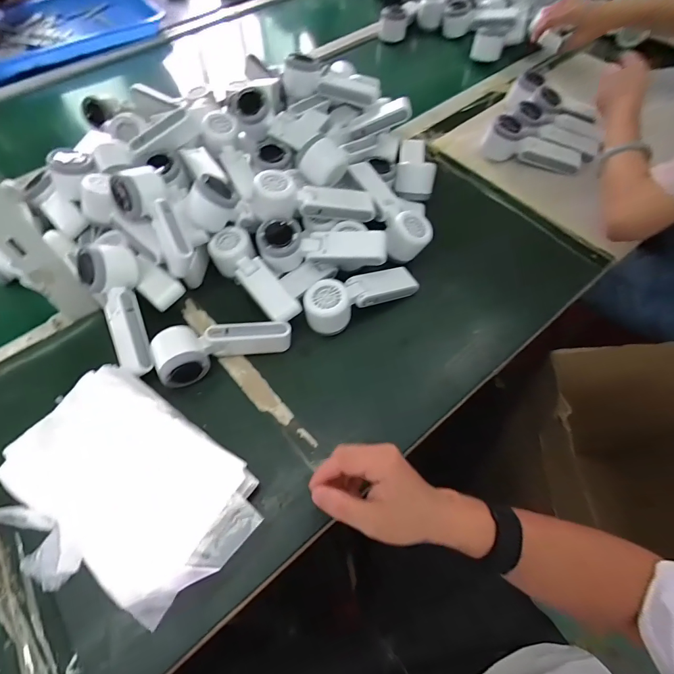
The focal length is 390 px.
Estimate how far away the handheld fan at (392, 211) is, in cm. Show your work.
Opposite edges: (363, 162), (410, 261)
Actual size ~ 16.1 cm
Size in the image = sqrt((410 - 363)**2 + (261 - 162)**2) = 110 px
Depth = focal length * actual size / size in the image = 390 * 16.1 / 110 = 57.1 cm
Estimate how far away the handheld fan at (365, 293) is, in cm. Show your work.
Opposite edges: (306, 320), (405, 268)
Actual size ~ 15.2 cm
Size in the image = sqrt((405 - 306)**2 + (320 - 268)**2) = 112 px
Depth = focal length * actual size / size in the image = 390 * 15.2 / 112 = 52.9 cm
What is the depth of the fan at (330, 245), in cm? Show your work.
Opposite edges: (256, 246), (386, 246)
Actual size ~ 17.2 cm
Size in the image = 386 - 256 = 130 px
Depth = focal length * actual size / size in the image = 390 * 17.2 / 130 = 51.6 cm
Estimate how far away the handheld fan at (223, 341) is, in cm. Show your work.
Opposite edges: (154, 369), (290, 324)
Actual size ~ 17.9 cm
Size in the image = sqrt((290 - 154)**2 + (369 - 324)**2) = 143 px
Depth = focal length * actual size / size in the image = 390 * 17.9 / 143 = 48.8 cm
